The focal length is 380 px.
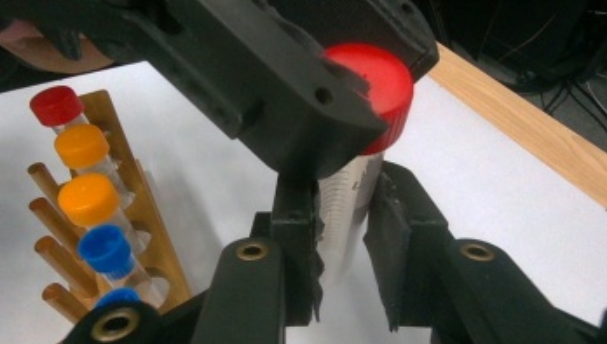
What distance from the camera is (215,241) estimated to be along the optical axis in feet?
0.938

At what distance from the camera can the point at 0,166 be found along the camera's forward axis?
1.083ft

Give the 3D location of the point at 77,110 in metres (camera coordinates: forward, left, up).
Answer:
(0.189, 0.113, 0.031)

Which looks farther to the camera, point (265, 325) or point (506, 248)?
point (506, 248)

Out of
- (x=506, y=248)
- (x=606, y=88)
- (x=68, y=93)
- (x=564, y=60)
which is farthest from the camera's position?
(x=606, y=88)

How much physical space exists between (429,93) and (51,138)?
388 mm

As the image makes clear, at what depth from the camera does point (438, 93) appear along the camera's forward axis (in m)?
0.421

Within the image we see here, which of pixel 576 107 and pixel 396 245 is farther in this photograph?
pixel 576 107

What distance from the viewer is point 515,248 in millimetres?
286

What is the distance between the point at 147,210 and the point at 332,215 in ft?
0.452

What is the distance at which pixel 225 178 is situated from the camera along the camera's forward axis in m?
0.328

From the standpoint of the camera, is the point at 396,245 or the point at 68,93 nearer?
the point at 396,245

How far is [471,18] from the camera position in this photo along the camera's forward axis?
1419 millimetres

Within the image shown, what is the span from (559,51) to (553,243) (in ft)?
4.592

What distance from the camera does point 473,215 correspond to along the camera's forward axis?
0.308 meters

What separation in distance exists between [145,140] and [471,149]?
0.310m

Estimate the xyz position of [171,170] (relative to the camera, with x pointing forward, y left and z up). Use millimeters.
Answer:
(334, 116, 2)

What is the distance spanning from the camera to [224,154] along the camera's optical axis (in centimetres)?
34.9

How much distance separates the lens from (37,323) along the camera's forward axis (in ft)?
0.788

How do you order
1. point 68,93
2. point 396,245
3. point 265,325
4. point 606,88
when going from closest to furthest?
1. point 265,325
2. point 396,245
3. point 68,93
4. point 606,88

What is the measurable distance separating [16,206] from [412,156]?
337 mm

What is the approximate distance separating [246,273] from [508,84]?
169.7 cm

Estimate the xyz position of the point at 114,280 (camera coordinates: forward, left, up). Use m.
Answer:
(0.150, 0.075, -0.043)
